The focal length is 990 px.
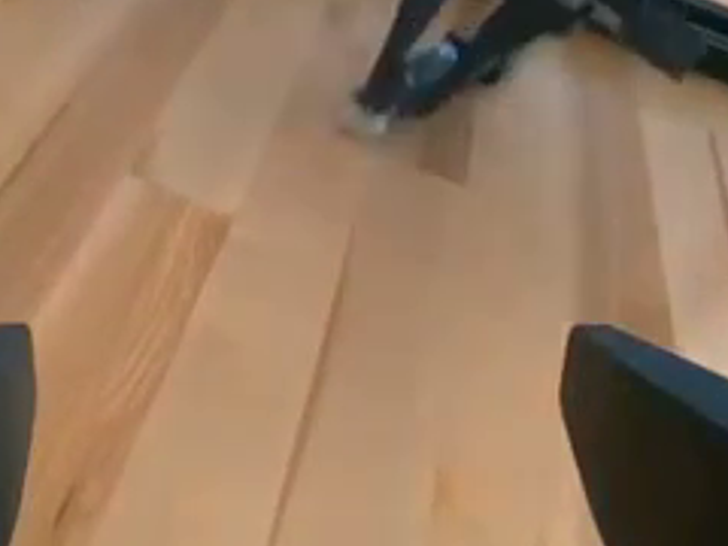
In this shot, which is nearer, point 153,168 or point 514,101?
point 153,168

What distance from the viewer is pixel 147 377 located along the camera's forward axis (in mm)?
297

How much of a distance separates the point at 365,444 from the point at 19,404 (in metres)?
0.224

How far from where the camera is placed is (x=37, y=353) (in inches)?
11.30

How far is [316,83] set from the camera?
1.496ft

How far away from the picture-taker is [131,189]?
1.165ft

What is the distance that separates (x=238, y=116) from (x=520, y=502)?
194mm

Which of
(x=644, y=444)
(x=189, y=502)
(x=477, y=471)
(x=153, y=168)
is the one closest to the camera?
(x=644, y=444)

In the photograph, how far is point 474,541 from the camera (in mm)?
301

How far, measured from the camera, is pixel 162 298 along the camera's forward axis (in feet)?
1.057

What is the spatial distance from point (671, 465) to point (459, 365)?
0.262m

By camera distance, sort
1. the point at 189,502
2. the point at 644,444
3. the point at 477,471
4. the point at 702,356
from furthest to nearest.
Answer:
the point at 702,356
the point at 477,471
the point at 189,502
the point at 644,444

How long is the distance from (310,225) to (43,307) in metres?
0.116

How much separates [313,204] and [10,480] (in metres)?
0.300

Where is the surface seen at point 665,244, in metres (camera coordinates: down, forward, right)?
(-0.014, 0.460, 0.132)

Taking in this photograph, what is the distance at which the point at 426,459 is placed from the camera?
1.037 ft

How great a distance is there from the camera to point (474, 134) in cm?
47.1

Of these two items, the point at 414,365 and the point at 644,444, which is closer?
the point at 644,444

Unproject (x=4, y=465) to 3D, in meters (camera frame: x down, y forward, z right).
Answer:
(0.018, 0.090, -0.034)

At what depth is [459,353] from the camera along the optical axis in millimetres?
357

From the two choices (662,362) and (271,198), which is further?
(271,198)

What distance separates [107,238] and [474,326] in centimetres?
13.7

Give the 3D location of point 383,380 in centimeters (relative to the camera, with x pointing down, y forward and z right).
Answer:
(3.5, 33.4, 0.5)
